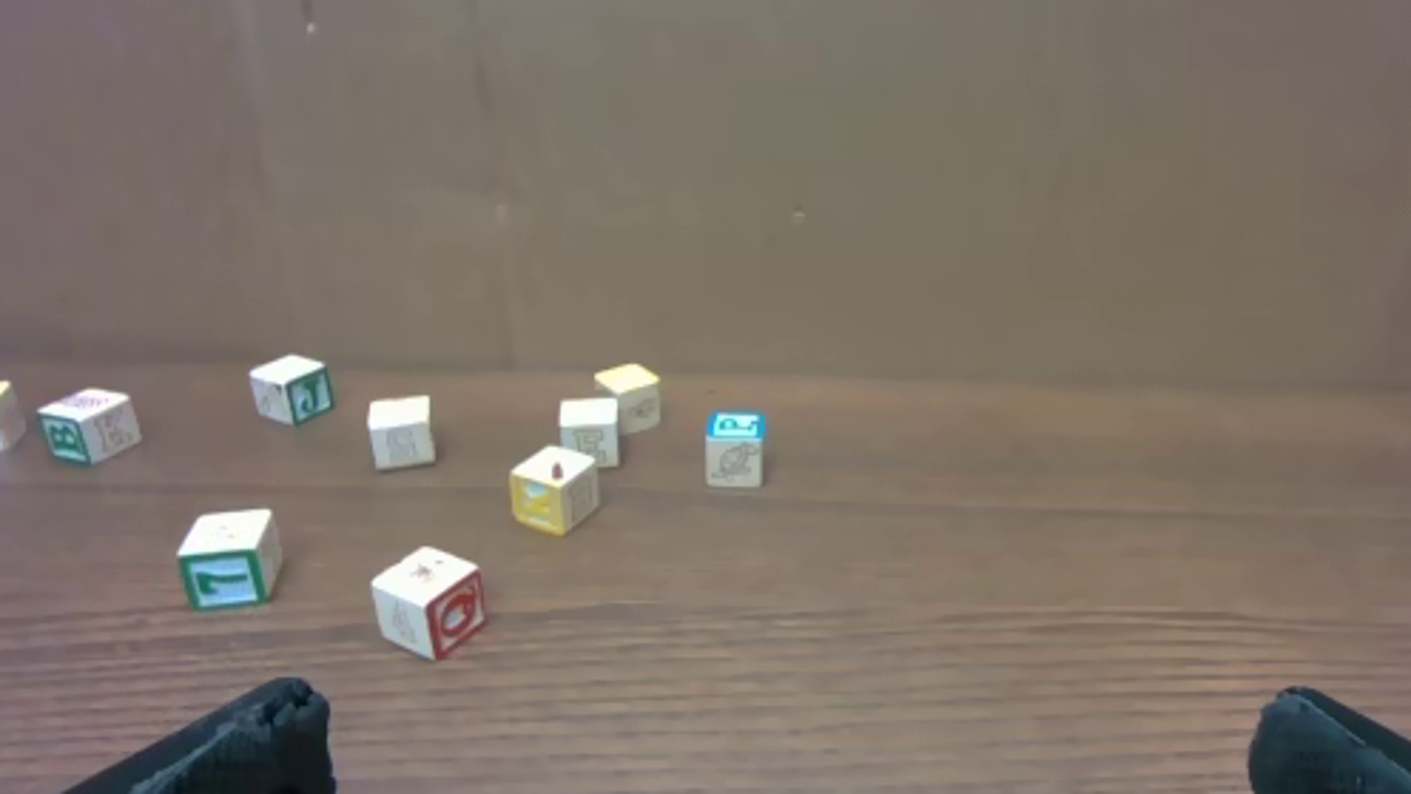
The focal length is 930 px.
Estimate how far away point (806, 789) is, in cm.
31.8
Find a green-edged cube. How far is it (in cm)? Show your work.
Location: (231, 556)
Edges: (224, 512), (235, 605)
Apparent span = √((235 - 224)² + (605 - 512)²) = 94 px
Physical span ≈ 4.1 cm
Distance from the camera = focal length × physical span / apparent span = 930 × 4.1 / 94 = 40.6 cm
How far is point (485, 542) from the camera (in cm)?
44.9
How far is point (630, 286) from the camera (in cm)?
62.1
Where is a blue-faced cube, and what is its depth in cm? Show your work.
Location: (738, 428)
Edges: (735, 411), (735, 485)
Apparent span = 485 - 411 = 74 px
Physical span ≈ 4.0 cm
Distance from the camera = focal length × physical span / apparent span = 930 × 4.0 / 74 = 50.3 cm
